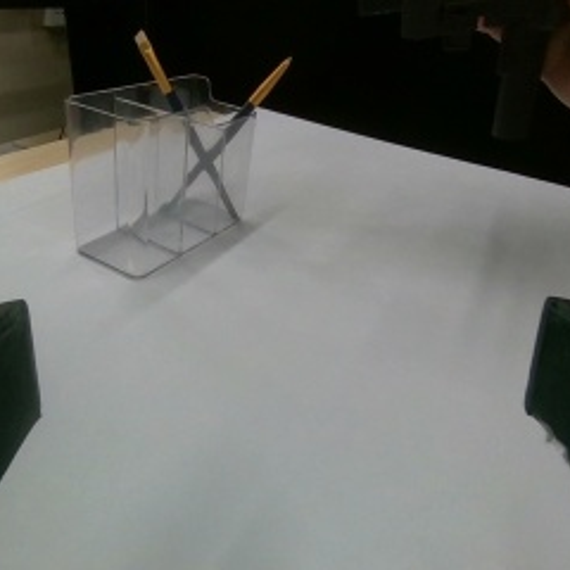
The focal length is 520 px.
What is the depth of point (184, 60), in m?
1.38
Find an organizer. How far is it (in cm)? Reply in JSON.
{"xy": [157, 160], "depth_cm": 29.1}
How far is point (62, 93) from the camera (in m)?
1.80
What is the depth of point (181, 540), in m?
0.18
